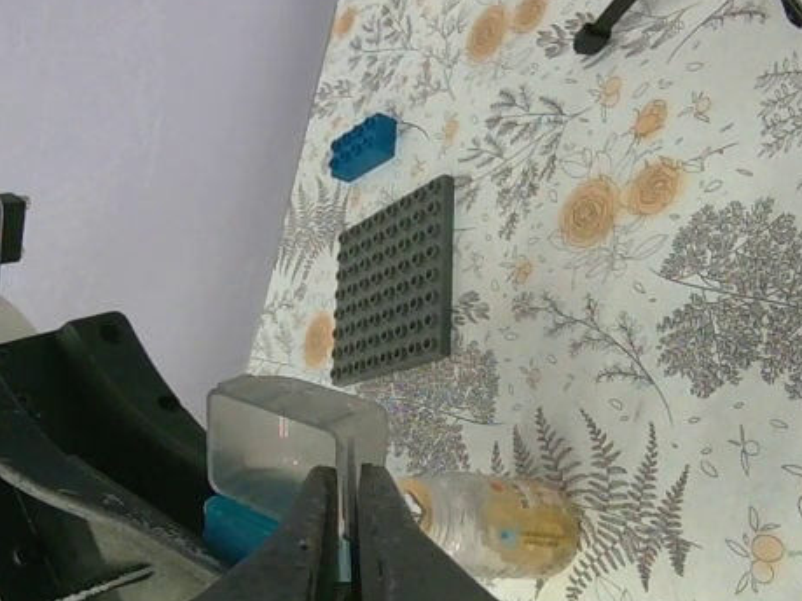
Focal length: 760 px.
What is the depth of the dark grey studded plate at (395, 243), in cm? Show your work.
Actual size ≈ 12.6 cm
Edges: (391, 370), (394, 202)
Apparent size = √((394 - 391)² + (370 - 202)²) = 168 px
Depth = focal length × actual size / apparent size = 760 × 12.6 / 168 = 57.0 cm
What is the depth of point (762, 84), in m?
0.340
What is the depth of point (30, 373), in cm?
23.5
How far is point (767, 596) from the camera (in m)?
0.302
